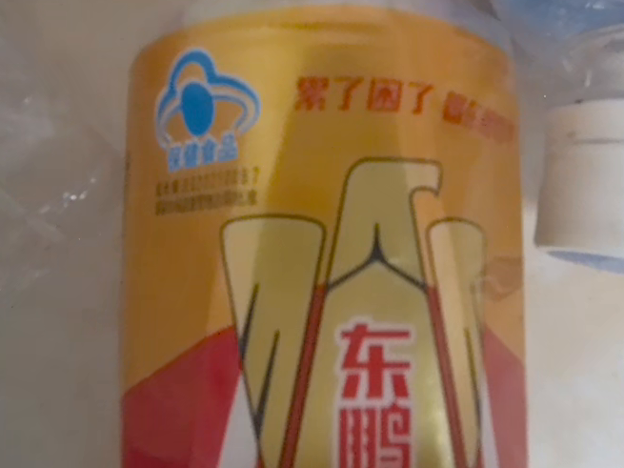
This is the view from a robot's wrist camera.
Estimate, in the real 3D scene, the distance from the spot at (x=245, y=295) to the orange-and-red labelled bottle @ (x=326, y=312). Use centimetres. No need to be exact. 1 centimetre
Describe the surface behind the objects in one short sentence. The objects are on a plain, pale beige surface.
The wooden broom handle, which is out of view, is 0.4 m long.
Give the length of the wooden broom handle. 0.4 m
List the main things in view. a gold, orange and red drink container, a whitish cylindrical object, clear plastic
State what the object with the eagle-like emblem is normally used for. holding a drink
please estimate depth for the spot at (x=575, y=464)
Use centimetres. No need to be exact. 13 centimetres
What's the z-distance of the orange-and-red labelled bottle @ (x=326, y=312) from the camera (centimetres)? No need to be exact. 7 centimetres
